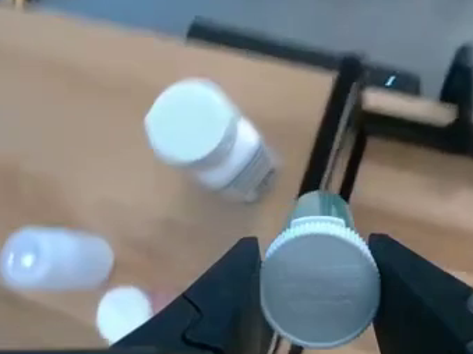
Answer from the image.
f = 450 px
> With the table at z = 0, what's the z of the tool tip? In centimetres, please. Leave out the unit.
15.2
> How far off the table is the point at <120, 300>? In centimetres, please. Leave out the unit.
5.9
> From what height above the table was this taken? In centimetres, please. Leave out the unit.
26.2
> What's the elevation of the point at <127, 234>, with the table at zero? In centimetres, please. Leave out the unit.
0.0
